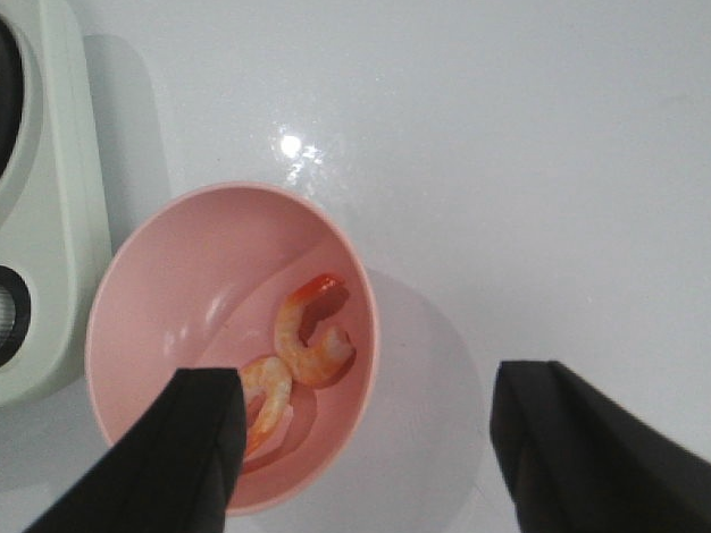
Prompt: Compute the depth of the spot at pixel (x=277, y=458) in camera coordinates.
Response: 25.4 cm.

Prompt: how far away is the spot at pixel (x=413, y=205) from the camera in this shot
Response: 27.7 cm.

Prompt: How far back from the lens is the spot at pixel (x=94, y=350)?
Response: 24.7 cm.

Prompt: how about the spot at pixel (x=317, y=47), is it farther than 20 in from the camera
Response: No.

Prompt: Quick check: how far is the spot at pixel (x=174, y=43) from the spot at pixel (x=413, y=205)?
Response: 18.6 cm.

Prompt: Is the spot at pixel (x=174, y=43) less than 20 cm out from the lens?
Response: No.

